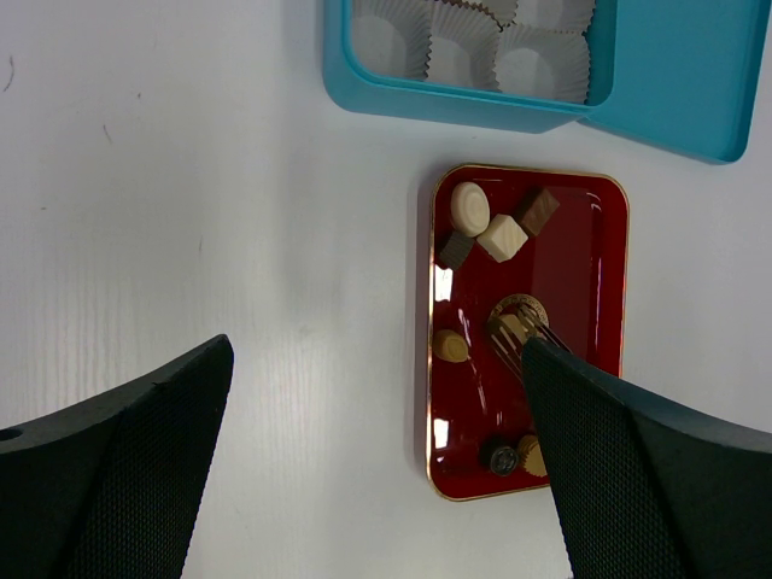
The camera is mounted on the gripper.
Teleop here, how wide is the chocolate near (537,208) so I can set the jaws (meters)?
0.023 meters
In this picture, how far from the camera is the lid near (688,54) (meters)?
0.396 meters
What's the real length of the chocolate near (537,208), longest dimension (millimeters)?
33 millimeters
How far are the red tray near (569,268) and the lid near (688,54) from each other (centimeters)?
21.4 centimeters
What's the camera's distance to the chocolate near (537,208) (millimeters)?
344 millimeters
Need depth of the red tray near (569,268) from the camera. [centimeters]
37.4 centimeters
